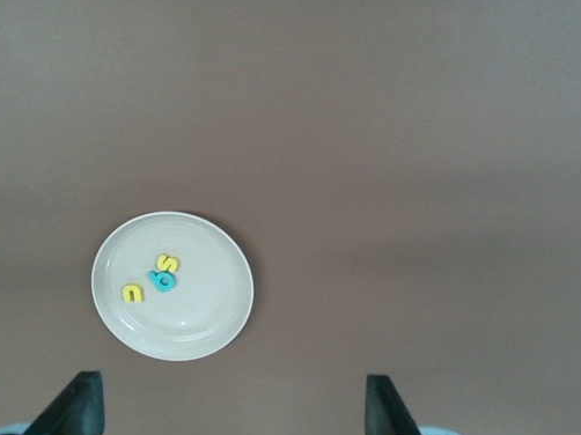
Prompt: Find a beige plate and give the pixel.
Response: (201,289)

